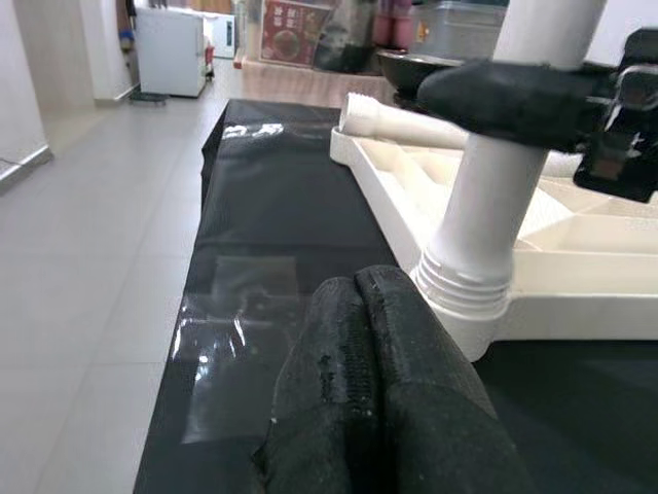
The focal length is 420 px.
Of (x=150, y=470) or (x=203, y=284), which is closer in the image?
(x=150, y=470)

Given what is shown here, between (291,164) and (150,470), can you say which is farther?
(291,164)

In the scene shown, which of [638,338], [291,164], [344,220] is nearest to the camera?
[638,338]

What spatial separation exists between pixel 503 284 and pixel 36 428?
985 millimetres

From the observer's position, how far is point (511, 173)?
0.171 m

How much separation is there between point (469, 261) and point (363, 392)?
0.149 metres

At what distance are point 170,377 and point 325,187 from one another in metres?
0.261

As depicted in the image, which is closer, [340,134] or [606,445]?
[606,445]

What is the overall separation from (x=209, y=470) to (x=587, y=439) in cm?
17.3

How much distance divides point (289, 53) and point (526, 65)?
1186mm

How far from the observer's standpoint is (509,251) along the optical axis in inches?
7.74

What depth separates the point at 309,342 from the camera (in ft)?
0.230

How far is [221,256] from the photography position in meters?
0.302

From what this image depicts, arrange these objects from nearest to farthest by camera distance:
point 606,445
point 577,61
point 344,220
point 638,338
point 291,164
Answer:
point 577,61
point 606,445
point 638,338
point 344,220
point 291,164

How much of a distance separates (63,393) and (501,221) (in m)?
1.019

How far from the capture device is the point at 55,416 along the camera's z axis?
85.7 centimetres

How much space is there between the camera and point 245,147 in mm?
493

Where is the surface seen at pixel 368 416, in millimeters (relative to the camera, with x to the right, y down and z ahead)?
(5, 24, 59)

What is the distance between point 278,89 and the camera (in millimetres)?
1225

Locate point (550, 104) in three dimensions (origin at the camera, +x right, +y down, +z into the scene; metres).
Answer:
(0.075, -0.050, 0.146)

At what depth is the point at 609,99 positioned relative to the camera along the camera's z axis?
13.5 cm

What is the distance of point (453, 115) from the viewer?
0.172 metres

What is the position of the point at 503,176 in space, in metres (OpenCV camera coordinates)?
(0.069, -0.029, 0.173)
